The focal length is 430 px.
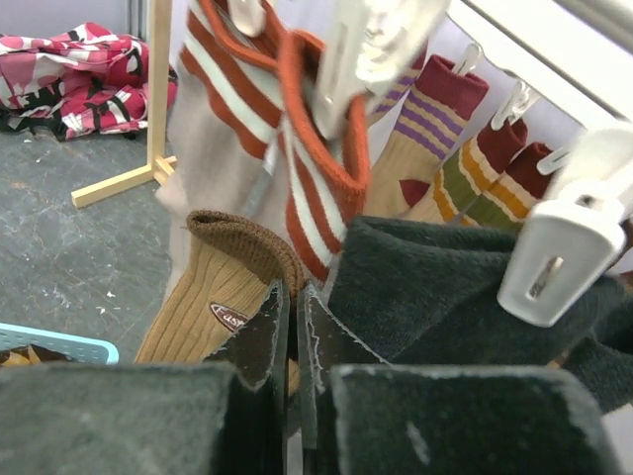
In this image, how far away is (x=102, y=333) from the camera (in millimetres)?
521

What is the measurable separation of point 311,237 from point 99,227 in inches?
22.36

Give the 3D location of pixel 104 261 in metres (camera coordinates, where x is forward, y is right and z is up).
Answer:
(0.580, -0.294, -0.034)

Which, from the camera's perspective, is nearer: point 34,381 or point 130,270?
point 34,381

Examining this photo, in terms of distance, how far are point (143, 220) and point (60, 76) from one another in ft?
0.928

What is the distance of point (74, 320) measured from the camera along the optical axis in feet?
1.707

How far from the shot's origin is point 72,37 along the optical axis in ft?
2.474

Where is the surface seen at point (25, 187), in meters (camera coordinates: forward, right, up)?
(0.610, -0.430, 0.074)

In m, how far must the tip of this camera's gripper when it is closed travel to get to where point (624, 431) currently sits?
0.622

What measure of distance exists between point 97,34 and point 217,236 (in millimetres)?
817

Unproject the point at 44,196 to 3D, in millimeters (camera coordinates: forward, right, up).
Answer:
(611, -402, 60)

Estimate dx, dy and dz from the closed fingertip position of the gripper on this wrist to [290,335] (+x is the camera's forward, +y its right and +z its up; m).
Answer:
(-0.051, 0.001, -0.005)

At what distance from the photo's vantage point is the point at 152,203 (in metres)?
0.666

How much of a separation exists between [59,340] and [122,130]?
0.408 meters

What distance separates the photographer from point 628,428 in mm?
556

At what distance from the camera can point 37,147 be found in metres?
0.659

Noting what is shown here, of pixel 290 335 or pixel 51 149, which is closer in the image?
pixel 290 335

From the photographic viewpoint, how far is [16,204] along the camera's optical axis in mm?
589

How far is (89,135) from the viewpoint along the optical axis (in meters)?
0.707

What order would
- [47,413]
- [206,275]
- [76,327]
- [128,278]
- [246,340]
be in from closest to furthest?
[47,413]
[246,340]
[206,275]
[76,327]
[128,278]

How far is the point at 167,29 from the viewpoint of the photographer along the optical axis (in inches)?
20.34

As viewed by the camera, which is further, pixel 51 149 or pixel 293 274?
pixel 51 149

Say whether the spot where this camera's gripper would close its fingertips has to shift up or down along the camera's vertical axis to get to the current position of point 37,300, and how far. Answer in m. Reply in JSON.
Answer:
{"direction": "down", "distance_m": 0.062}

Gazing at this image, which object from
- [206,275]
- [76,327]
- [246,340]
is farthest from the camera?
[76,327]

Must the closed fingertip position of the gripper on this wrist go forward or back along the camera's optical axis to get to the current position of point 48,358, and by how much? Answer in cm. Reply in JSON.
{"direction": "forward", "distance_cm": 29.2}

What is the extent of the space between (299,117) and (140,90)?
0.698 metres

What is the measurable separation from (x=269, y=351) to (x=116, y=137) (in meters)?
0.752
